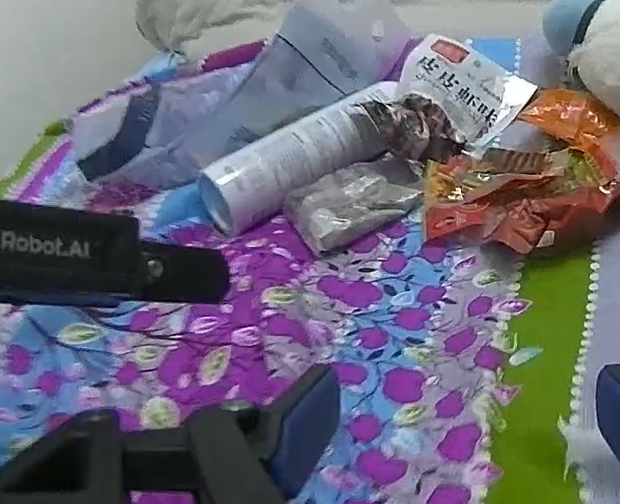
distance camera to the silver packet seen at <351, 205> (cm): 46.9
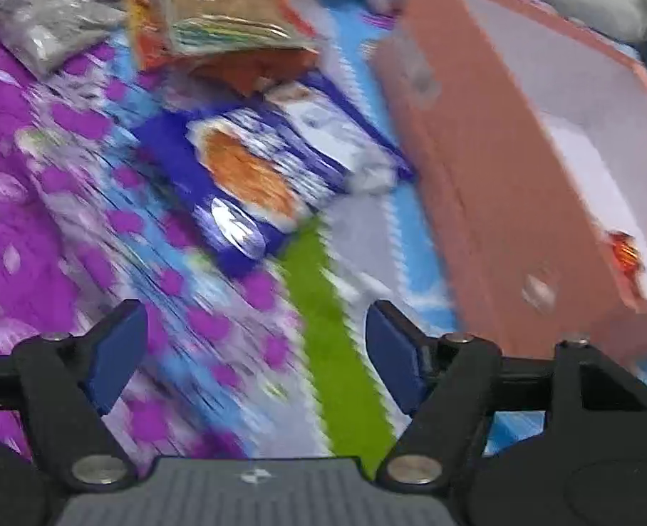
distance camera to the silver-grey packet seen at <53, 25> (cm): 29.5
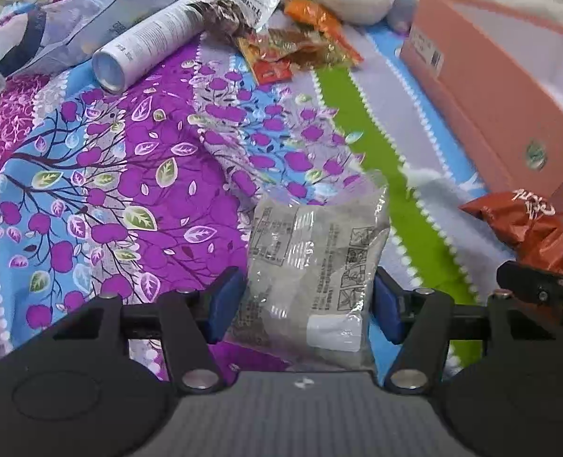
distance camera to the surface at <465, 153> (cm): 33.2
